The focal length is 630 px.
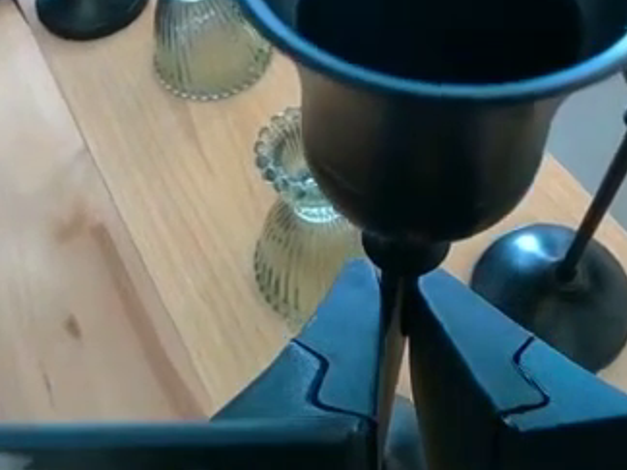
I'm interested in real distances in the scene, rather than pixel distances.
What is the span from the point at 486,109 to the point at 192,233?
10.01 inches

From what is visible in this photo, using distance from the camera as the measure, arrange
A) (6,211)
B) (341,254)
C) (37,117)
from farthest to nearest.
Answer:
(37,117) → (6,211) → (341,254)

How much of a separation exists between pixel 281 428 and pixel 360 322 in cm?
4.5

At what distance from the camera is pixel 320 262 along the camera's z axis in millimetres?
260

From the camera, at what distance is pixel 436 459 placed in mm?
88

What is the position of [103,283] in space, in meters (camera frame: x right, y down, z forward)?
(-0.150, 0.034, 0.466)

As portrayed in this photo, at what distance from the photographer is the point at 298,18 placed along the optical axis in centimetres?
8.6

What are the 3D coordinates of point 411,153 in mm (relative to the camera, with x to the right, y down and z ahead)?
(11, -9, 70)

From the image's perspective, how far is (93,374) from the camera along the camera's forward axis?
1.425 ft

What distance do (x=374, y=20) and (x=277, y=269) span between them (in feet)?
0.612

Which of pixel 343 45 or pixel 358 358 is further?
pixel 343 45

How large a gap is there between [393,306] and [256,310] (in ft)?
0.641

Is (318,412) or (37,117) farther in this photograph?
(37,117)

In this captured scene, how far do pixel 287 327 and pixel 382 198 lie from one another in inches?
8.06

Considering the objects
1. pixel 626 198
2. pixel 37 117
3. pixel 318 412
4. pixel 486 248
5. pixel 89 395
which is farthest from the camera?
pixel 626 198

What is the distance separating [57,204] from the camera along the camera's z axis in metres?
0.502

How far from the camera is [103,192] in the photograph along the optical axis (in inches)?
19.78

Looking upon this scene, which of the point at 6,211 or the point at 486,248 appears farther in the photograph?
the point at 6,211

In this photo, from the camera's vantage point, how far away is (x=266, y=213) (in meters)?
0.306

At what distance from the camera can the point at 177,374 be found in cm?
42.8

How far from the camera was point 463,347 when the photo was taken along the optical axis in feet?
0.245

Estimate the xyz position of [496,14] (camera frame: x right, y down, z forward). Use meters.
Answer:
(0.027, -0.033, 0.090)

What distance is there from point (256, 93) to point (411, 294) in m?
0.263
